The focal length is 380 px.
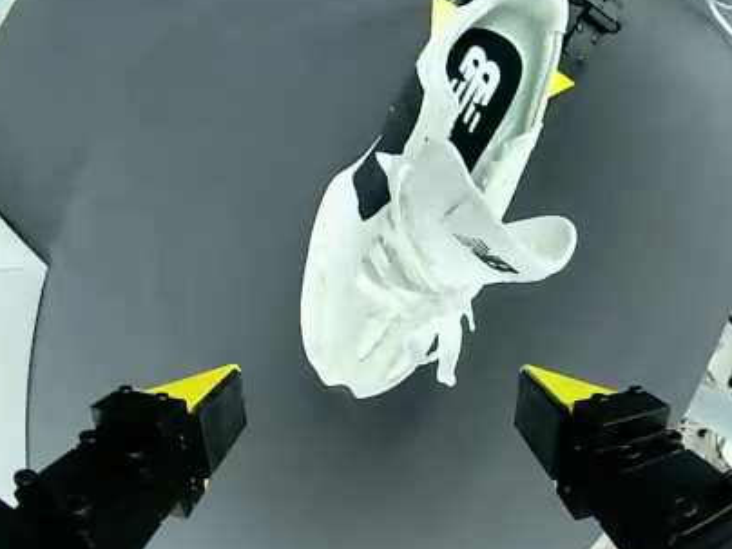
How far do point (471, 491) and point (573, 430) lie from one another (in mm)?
301

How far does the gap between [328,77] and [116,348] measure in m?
0.293

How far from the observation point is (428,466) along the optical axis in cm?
30.2

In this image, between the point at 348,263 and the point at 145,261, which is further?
the point at 145,261

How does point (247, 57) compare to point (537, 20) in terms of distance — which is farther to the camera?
point (247, 57)

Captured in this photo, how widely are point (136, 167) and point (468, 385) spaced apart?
323mm

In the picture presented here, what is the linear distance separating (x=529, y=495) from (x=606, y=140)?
344 millimetres

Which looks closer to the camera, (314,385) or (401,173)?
(401,173)

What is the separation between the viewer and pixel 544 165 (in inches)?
10.77

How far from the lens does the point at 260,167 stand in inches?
10.62

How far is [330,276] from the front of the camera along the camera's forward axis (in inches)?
8.92

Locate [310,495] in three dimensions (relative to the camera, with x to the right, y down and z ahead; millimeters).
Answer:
(-51, 201, 304)

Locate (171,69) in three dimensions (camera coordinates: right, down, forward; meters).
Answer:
(-0.167, -0.165, 0.257)

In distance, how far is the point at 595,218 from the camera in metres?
0.279

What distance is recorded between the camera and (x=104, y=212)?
270 mm

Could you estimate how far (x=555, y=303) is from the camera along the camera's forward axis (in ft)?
0.941

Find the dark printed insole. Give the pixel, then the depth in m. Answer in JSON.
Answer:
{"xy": [477, 93], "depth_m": 0.230}

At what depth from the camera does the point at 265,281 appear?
11.02 inches
